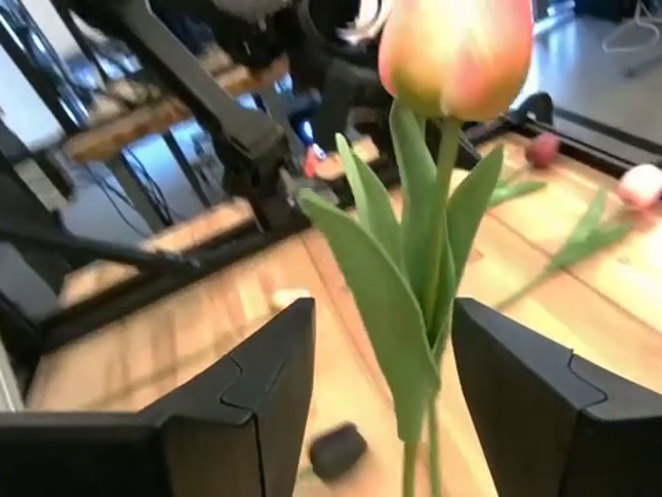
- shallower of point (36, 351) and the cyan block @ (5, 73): not in this picture
